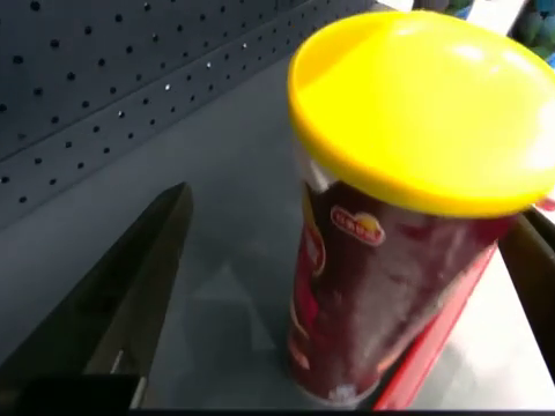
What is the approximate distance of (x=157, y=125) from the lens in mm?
375

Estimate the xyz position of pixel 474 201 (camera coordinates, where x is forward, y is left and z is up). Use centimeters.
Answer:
(7.4, -4.0, 0.1)

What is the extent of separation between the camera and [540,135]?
8.1 cm

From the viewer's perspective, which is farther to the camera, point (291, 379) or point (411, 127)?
point (291, 379)

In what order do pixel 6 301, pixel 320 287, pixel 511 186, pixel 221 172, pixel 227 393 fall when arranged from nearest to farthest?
pixel 511 186 < pixel 320 287 < pixel 227 393 < pixel 6 301 < pixel 221 172

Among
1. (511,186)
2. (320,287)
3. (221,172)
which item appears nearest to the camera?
(511,186)

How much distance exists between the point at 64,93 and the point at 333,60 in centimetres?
27.1

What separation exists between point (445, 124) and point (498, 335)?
259 millimetres

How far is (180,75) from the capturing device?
1.214 ft

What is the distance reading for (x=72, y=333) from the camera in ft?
0.243

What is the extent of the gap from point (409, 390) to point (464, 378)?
4.5 cm

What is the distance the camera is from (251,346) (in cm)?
25.3

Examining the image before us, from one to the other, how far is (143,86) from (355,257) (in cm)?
30.0

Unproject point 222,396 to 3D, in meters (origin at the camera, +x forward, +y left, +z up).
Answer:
(0.234, 0.034, -0.117)

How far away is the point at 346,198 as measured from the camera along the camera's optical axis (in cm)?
9.0

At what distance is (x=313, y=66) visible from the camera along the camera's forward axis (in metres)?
0.095

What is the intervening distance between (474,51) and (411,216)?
0.052 m

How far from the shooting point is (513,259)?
0.106 m

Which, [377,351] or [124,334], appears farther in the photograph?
[377,351]

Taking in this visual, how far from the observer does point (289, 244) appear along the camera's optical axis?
0.990ft

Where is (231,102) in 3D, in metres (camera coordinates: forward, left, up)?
(0.418, 0.050, 0.114)

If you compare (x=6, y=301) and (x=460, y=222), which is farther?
(x=6, y=301)

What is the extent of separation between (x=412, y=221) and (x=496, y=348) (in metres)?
0.247
